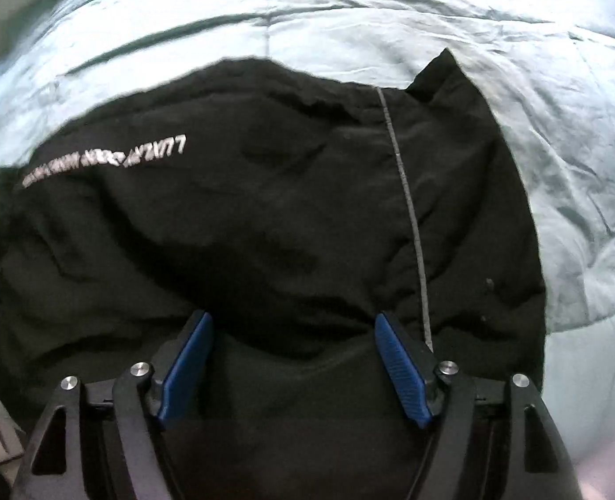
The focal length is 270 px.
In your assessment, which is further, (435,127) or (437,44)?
(437,44)

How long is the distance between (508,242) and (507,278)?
0.054ft

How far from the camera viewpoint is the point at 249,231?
0.113 metres

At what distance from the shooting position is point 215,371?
103 mm

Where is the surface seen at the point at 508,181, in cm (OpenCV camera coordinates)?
(10.1, -3.3, 10.4)

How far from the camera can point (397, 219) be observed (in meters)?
0.122

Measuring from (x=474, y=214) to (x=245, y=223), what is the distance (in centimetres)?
10.7

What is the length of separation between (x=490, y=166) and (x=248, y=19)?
29.5cm

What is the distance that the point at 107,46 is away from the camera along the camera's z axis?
0.236 metres

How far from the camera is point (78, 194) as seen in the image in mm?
116

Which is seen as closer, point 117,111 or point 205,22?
point 117,111

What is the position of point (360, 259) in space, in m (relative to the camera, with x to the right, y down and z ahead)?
(0.023, 0.004, 0.118)

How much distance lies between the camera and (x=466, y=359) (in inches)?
3.90

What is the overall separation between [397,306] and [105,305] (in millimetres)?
141

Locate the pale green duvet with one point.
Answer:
(562, 135)

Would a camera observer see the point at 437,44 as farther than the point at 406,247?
Yes

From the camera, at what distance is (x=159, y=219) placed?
112 mm

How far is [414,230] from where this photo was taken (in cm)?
11.9
